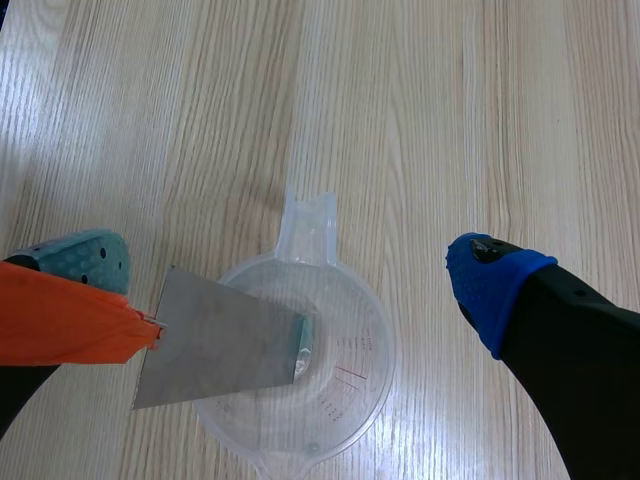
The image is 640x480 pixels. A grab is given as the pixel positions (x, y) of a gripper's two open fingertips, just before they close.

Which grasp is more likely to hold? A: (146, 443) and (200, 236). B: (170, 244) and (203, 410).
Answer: A

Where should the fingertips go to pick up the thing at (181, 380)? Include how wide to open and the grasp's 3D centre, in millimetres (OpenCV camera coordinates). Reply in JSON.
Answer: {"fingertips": [[134, 353], [316, 372]], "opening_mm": 61, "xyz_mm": [-33, 42, 131]}

